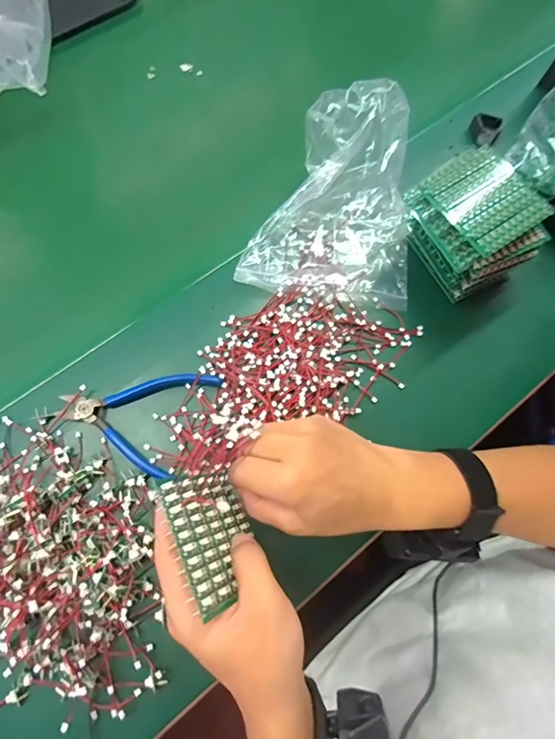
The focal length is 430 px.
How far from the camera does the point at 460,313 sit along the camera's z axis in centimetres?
43.8

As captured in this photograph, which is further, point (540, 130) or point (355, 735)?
point (540, 130)

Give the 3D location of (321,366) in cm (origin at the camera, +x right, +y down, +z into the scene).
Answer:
(4.2, -0.3, 40.9)

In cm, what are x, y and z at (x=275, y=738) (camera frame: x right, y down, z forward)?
(-0.1, 21.0, 24.3)

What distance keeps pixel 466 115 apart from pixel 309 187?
24.4 cm

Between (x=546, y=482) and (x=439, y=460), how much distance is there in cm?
9.6

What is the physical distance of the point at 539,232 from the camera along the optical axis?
37.8cm

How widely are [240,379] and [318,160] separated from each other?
0.243m

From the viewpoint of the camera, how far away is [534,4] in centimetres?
88.3

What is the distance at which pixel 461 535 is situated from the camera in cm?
29.9

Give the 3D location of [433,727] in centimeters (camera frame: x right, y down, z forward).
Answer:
(11.4, 26.1, 31.1)

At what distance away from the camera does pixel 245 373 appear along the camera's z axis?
0.403 meters

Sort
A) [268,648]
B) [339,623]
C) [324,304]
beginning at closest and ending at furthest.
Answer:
[268,648]
[324,304]
[339,623]

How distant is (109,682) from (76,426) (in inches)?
8.09

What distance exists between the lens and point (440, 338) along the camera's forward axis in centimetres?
43.8

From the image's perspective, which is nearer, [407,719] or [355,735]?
[355,735]

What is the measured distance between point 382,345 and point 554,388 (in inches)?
22.79

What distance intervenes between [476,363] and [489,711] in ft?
0.969

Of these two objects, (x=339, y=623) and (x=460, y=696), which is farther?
(x=339, y=623)

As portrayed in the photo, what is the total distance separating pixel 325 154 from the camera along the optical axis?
44.2cm

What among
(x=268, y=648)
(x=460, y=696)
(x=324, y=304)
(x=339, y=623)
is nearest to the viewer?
(x=268, y=648)

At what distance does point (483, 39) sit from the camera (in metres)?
1.014

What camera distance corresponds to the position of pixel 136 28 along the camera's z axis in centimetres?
59.1
